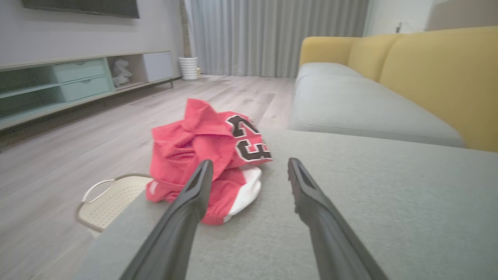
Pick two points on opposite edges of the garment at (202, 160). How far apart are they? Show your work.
Real size ≈ 18.3 cm
Edge pixels: (154, 142), (260, 183)
Apparent size = √((260 - 154)² + (183 - 142)²) = 114 px
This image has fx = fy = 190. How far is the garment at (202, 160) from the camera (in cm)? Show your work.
Depth = focal length × real size / apparent size = 190 × 18.3 / 114 = 30.5 cm
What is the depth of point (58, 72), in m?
1.381
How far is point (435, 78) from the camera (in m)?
0.816
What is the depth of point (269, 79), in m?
3.447
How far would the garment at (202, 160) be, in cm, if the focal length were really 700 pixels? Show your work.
Depth = focal length × real size / apparent size = 700 × 18.3 / 114 = 112.4 cm
